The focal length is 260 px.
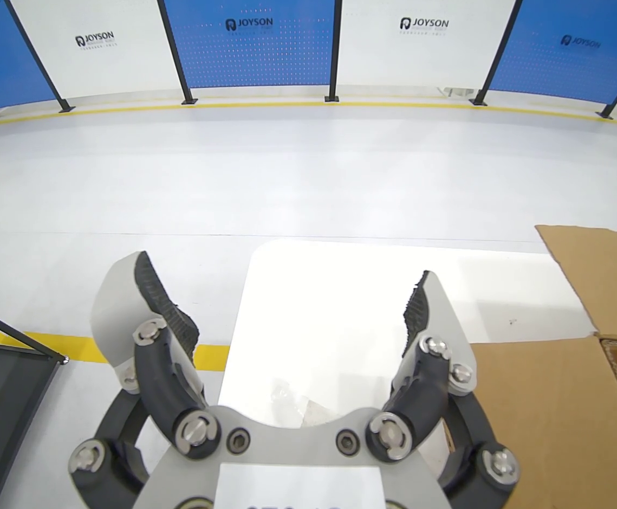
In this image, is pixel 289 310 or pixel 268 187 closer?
pixel 289 310

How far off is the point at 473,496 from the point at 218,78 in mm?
3015

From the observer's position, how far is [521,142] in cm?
217.0

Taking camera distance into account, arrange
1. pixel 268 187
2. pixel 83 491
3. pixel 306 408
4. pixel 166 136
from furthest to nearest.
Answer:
pixel 166 136 > pixel 268 187 > pixel 306 408 > pixel 83 491

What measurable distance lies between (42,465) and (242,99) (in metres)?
2.905

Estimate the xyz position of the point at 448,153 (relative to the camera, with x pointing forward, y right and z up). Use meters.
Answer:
(1.998, 1.049, 0.758)

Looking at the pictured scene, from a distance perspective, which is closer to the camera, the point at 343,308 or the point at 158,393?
the point at 158,393

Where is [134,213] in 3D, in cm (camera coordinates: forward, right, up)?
(145.2, -103.7, 24.7)

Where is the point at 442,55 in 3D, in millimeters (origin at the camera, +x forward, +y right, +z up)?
(2309, 1189, 1762)

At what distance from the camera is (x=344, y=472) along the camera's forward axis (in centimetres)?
7.2

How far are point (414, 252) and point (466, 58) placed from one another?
2824 mm

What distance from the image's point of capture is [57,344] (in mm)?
998

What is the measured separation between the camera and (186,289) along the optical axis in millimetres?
1149

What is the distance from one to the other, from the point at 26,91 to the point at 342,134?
3322 millimetres

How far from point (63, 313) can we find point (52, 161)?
152.5 cm

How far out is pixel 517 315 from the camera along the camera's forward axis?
0.400 m

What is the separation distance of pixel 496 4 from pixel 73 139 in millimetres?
3705

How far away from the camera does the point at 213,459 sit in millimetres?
75

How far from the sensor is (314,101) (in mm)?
2533

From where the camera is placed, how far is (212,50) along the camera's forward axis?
2203mm

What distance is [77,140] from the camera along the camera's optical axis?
1993 millimetres

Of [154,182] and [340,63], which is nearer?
[154,182]

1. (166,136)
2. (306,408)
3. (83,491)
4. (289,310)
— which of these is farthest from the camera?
(166,136)
